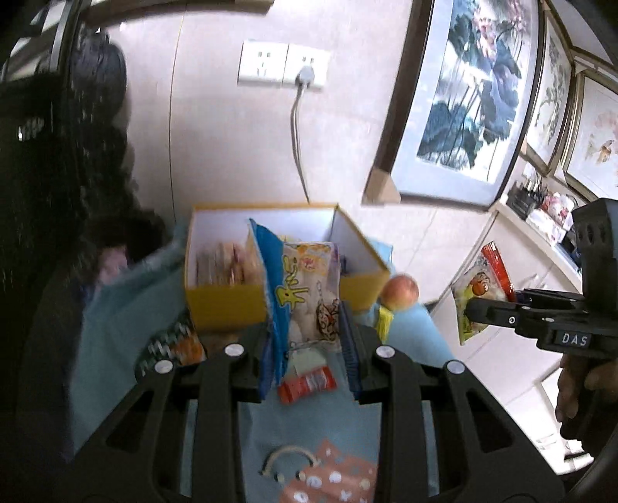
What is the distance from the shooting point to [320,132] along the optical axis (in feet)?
1.555

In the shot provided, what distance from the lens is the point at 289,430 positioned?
0.256 m

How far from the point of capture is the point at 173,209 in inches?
18.86

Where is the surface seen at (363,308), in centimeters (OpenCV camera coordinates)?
(10.5, 11.9, 43.6)

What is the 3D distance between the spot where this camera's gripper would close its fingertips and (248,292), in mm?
196

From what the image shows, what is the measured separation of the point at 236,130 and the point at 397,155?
14.73 inches

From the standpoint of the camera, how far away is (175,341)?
0.319 metres

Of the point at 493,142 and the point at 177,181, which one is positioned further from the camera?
the point at 493,142

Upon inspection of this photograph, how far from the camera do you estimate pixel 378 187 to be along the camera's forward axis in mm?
557

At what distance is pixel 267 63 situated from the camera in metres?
0.345

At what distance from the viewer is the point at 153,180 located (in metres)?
0.419

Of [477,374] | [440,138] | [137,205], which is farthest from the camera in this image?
[477,374]

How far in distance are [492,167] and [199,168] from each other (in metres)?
0.950

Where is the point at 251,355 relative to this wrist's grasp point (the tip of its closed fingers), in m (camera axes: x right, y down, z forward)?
(-0.021, 0.005, -0.051)

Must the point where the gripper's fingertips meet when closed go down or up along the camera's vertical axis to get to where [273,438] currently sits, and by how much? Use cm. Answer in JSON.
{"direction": "down", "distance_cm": 22.4}

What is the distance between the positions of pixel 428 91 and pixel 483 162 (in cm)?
38.9

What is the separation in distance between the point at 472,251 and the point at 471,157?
619 millimetres

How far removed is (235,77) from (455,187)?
70.3 cm

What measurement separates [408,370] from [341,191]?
0.552 m

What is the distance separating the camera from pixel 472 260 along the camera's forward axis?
1.026 metres

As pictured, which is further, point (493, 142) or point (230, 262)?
point (493, 142)

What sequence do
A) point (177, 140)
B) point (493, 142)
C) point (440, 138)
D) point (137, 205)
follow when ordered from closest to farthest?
1. point (177, 140)
2. point (137, 205)
3. point (440, 138)
4. point (493, 142)

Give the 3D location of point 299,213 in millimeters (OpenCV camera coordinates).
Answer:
(-20, -73, 525)

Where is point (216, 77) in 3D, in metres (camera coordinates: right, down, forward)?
(-0.172, -0.315, 0.337)

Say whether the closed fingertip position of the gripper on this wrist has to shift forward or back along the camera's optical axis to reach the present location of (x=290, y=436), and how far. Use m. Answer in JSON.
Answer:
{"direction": "forward", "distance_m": 0.117}

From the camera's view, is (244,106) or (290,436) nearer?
(290,436)

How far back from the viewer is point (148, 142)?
1.204ft
